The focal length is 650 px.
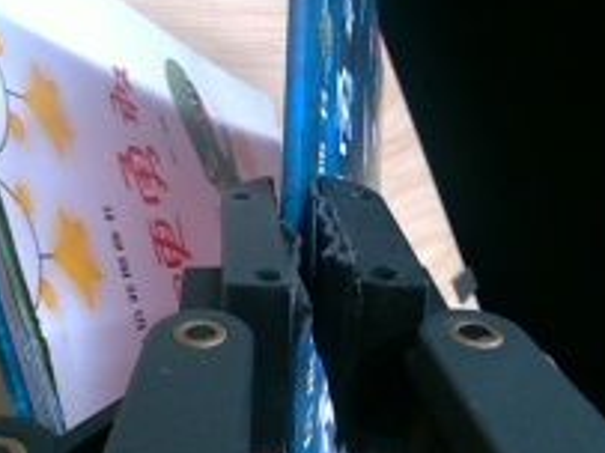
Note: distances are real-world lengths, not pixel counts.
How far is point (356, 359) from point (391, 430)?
1.1 cm

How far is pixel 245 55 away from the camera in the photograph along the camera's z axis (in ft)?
1.309

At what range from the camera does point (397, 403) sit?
83 mm

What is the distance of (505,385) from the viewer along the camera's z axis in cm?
6.6

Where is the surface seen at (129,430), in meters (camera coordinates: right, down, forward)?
(-0.015, 0.018, 0.056)

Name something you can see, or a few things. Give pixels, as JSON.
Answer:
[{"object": "starred page", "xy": [93, 165]}]

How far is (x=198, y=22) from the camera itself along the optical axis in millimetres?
367

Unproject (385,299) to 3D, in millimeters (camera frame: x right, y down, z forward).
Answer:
(10, 9, 81)

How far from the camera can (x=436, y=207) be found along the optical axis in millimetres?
586

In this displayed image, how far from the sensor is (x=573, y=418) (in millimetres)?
62

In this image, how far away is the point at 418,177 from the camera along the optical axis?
0.572 m

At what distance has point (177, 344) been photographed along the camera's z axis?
0.229 ft
